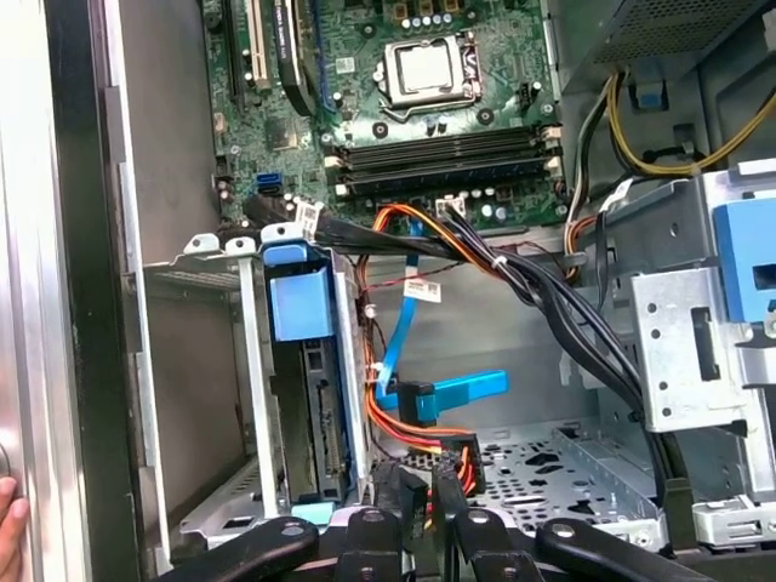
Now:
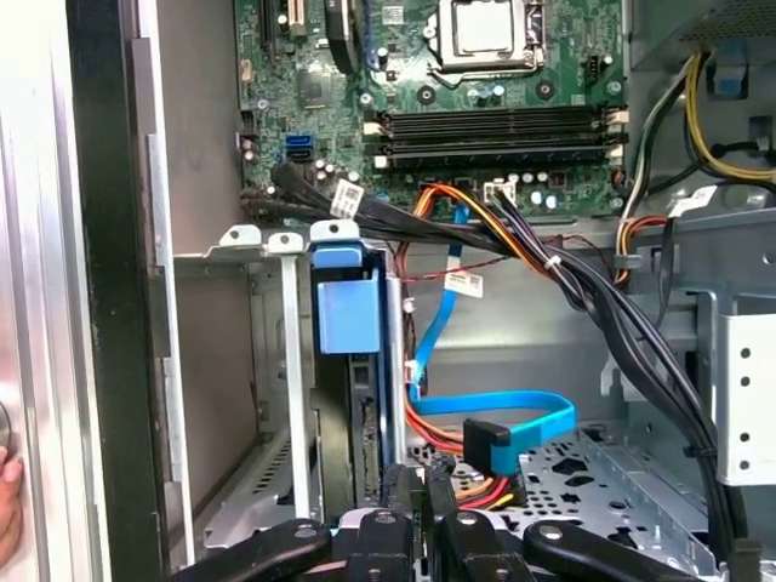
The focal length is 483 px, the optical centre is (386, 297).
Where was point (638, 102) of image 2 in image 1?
[571, 120]
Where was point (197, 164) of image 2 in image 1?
[173, 200]
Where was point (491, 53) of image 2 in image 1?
[434, 89]
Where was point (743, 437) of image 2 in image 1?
[662, 385]
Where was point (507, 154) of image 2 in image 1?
[454, 172]
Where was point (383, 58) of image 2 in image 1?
[339, 101]
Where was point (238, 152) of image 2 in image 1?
[214, 192]
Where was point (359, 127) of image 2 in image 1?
[322, 163]
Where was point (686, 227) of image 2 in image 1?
[612, 218]
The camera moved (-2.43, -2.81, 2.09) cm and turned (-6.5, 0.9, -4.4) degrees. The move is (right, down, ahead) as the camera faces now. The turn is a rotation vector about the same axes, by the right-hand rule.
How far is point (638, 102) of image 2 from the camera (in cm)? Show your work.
Match in image 1: (571, 120)
Lens distortion: small
With the camera's turn undone = (571, 120) rotated by (6.5, -0.9, 4.4) degrees = (587, 72)
Shift in x = 587 - 638 = -51 px
Pixels from centre = 587 - 386 = 201 px
Depth = (focal length · move right - pixels from centre · move ahead) / shift = (483 · (-2.43) - 201 · 2.09) / (-51) = (-1173.69 - 420.09) / (-51) = -1593.78 / (-51) = 31.3 cm
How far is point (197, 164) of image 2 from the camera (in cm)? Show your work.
Match in image 1: (173, 200)
Lens distortion: small
With the camera's turn undone = (173, 200) rotated by (6.5, -0.9, 4.4) degrees = (167, 123)
Shift in y = 123 - 164 = -41 px
Pixels from centre = 123 - 297 = -174 px
Depth = (focal length · move down - pixels from centre · move ahead) / shift = (483 · (-2.81) - (-174) · 2.09) / (-41) = (-1357.23 - (-363.66)) / (-41) = -993.57 / (-41) = 24.2 cm
